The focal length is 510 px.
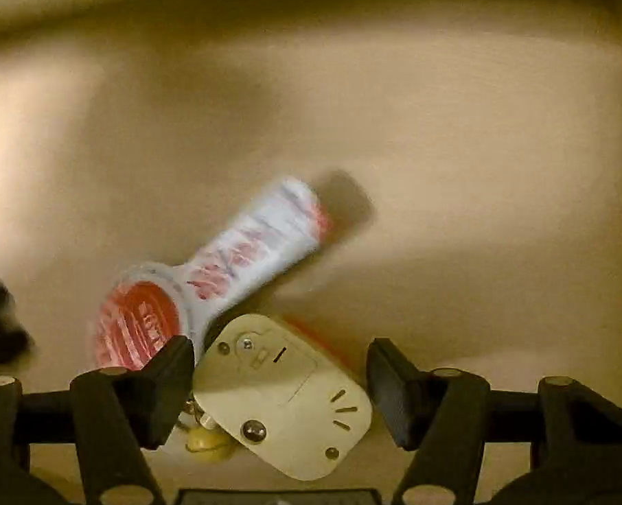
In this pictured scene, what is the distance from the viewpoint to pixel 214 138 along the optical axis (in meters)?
0.207

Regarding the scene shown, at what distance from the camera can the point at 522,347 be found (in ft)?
0.594

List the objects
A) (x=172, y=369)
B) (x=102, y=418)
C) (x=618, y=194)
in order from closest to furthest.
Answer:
1. (x=102, y=418)
2. (x=172, y=369)
3. (x=618, y=194)

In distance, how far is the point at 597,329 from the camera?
6.86 inches

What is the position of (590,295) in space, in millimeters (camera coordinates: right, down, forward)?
(106, 17, 176)

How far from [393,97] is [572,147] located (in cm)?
7.4

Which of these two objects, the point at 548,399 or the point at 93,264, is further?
the point at 93,264

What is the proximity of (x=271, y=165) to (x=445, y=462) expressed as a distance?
152 millimetres

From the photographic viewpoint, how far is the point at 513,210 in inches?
7.24

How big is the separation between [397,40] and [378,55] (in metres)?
0.010

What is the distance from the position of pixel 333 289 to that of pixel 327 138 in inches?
2.30

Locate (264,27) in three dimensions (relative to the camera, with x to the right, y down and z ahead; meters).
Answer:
(-0.019, -0.096, 0.206)

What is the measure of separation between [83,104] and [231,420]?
166 mm

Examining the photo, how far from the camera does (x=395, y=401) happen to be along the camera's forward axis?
0.107 metres

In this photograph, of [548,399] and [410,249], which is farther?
[410,249]

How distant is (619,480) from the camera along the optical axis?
0.055 meters

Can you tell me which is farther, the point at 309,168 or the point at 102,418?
the point at 309,168

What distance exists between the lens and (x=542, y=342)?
0.588ft

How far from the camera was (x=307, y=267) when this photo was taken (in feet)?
0.638

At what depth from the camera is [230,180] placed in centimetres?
20.4

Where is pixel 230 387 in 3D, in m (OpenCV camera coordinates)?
(-0.023, 0.039, 0.143)

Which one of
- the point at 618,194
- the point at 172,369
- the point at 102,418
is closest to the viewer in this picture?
the point at 102,418

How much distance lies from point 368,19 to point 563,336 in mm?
147
